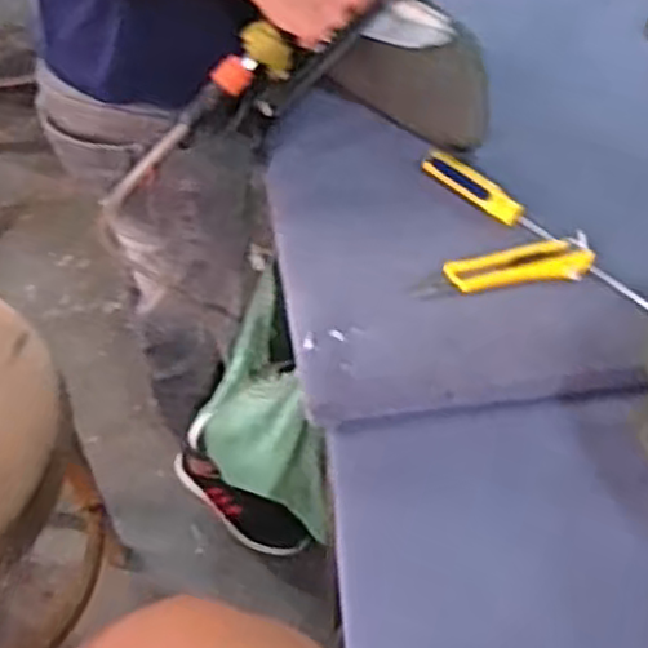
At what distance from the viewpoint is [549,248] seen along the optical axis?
92.7cm

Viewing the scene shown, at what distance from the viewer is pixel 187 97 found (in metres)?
0.87

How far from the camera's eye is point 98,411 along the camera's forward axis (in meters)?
1.72

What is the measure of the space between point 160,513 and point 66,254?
0.63 meters

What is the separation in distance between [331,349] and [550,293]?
223mm

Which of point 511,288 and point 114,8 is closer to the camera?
point 114,8

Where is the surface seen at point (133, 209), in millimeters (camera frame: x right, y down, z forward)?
(-208, -125, 1003)

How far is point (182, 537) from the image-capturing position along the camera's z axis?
1.67 m

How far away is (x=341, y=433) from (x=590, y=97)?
1.519 ft

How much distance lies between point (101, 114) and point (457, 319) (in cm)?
41.7

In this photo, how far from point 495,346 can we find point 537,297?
68mm

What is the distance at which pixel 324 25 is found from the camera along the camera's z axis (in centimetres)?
81.1

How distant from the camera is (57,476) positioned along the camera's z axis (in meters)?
1.09

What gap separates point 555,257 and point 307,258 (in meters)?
0.24

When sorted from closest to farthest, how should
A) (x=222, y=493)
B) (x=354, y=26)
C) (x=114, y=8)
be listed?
(x=114, y=8), (x=354, y=26), (x=222, y=493)

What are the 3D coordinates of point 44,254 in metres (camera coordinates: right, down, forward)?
(-0.611, -0.151, 2.006)

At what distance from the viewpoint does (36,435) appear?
106.3cm

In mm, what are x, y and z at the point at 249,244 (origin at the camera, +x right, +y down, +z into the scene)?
(-90, -96, 1113)

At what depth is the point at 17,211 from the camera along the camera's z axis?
208.8 cm

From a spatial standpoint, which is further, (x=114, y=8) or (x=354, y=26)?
(x=354, y=26)

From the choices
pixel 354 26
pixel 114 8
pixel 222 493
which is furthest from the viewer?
pixel 222 493

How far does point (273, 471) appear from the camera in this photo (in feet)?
3.74
